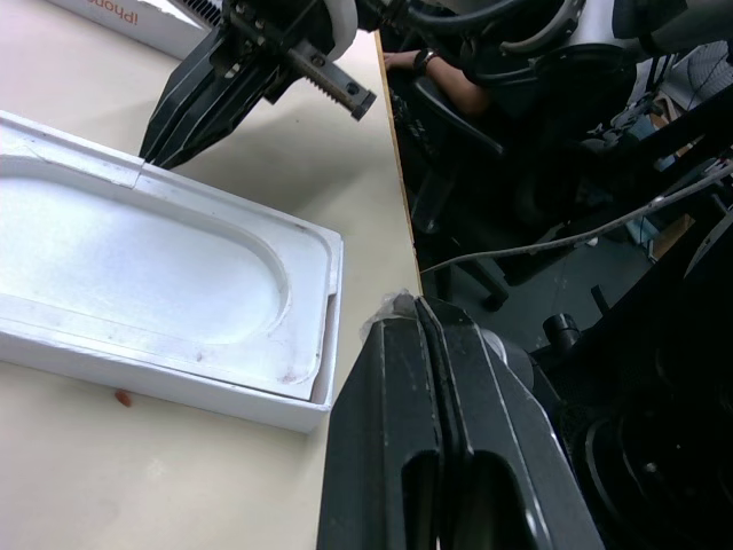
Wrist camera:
Which one is less deep in the scene, the point at [337, 78] or the point at [392, 362]? Tell me briefly.
Closer: the point at [392, 362]
Between the point at [337, 78] and the point at [389, 323], what's the distance? Tell me briefly.
roughly 160 mm
What is the Euclidean distance between the point at [259, 364] and the point at [306, 154]? Tell me briefly.
165 mm or so.
Compute the norm of the vector from the point at [446, 220] to the point at [392, 362]. Tell me briefly.
Roughly 880 mm in a straight line.
Where along the depth axis is the point at [389, 323], counting from the camera? Tell me briefly.
Looks like 77 mm.
